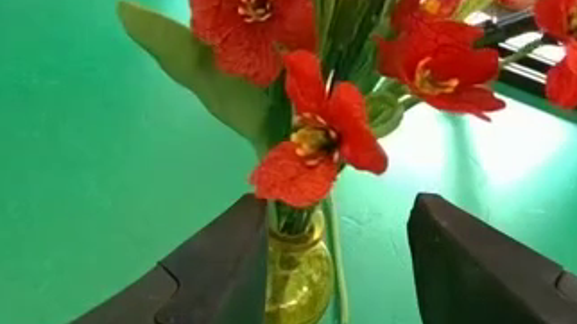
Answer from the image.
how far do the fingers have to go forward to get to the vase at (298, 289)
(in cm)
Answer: Looks like 8.8 centimetres.
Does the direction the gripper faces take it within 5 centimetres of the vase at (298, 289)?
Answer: no
